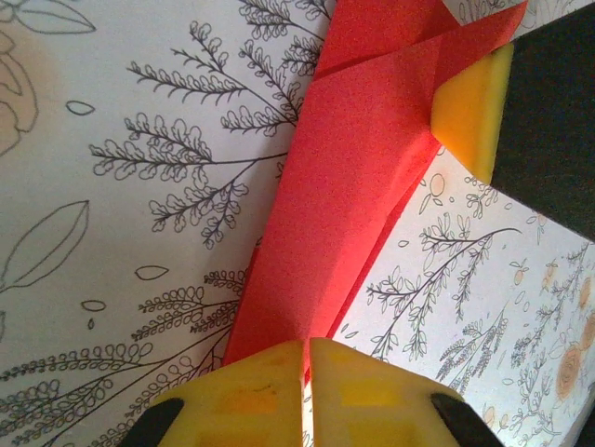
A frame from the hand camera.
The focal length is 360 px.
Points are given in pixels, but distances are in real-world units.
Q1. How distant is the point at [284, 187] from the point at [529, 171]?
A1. 0.063 meters.

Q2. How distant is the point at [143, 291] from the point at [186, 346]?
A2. 0.018 meters.

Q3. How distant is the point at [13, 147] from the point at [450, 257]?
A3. 0.146 meters.

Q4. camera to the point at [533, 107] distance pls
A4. 0.086 meters.

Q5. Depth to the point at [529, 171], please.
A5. 0.090 meters.

